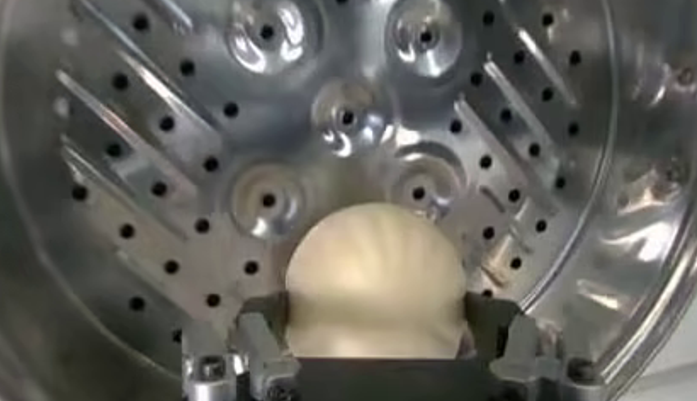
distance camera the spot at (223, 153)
~238mm.
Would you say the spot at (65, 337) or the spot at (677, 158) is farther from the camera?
The spot at (677, 158).
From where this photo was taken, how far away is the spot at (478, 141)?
~267mm.
